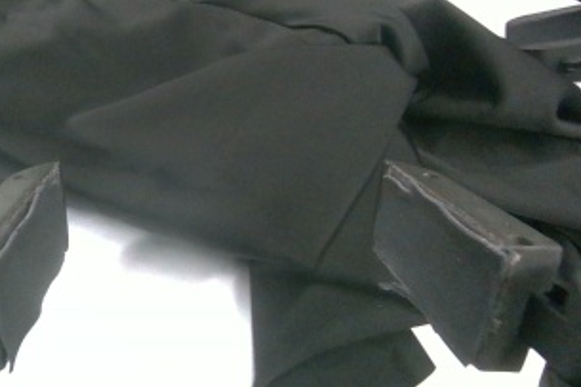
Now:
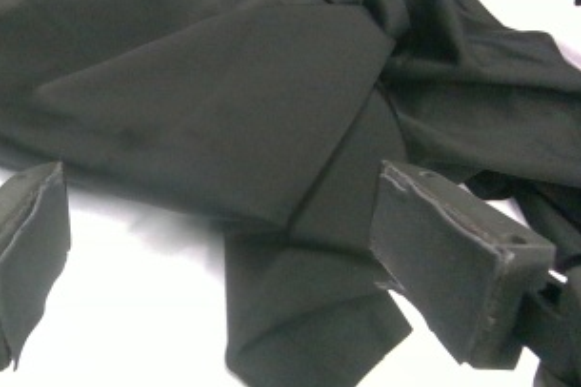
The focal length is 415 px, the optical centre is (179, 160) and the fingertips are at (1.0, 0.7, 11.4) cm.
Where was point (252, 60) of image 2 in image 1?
[277, 98]
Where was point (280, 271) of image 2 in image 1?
[306, 309]
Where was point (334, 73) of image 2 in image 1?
[356, 113]
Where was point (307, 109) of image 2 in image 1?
[331, 149]
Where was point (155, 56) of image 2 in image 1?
[184, 93]
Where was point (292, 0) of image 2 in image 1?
[313, 39]
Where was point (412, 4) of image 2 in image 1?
[431, 46]
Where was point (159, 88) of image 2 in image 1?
[188, 125]
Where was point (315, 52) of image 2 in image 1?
[337, 92]
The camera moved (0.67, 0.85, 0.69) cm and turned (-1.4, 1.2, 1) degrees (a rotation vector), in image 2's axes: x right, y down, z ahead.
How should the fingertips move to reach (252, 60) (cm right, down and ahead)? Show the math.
Match in image 1: (277, 98)
Lens distortion: small
Without the rotation = (277, 98) rotated by (1.4, -1.2, -1) degrees = (267, 86)
Shift in y = 86 - 60 = 26 px
Pixels from centre = 86 - 160 = -74 px
Depth = (focal length × move down - pixels from centre × move ahead) / shift = (415 × 0.85 - (-74) × 0.69) / 26 = (352.75 - (-51.06)) / 26 = 403.81 / 26 = 15.5 cm
Right of the camera = (x - centre x) × depth / focal length = (252 - 179) × 15.5 / 415 = 2.7 cm
Down from the camera = (y - centre y) × depth / focal length = (60 - 160) × 15.5 / 415 = -3.7 cm
Offset = (right, down, depth) - fingertips = (2.7, -3.7, 15.5) - (1.0, 0.7, 11.4) = (1.7, -4.4, 4.1) cm
Would closing now pinch that exact spot? no
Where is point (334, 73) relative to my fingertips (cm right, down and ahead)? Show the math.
Match in image 1: (356, 113)
Lens distortion: small
Without the rotation = (356, 113) rotated by (1.4, -1.2, -1) degrees = (345, 100)
Shift in y = 100 - 73 = 27 px
Pixels from centre = 100 - 160 = -60 px
Depth = (focal length × move down - pixels from centre × move ahead) / shift = (415 × 0.85 - (-60) × 0.69) / 27 = (352.75 - (-41.4)) / 27 = 394.15 / 27 = 14.6 cm
Right of the camera = (x - centre x) × depth / focal length = (334 - 179) × 14.6 / 415 = 5.5 cm
Down from the camera = (y - centre y) × depth / focal length = (73 - 160) × 14.6 / 415 = -3.1 cm
Offset = (right, down, depth) - fingertips = (5.5, -3.1, 14.6) - (1.0, 0.7, 11.4) = (4.5, -3.8, 3.2) cm
Would closing now pinch that exact spot? no
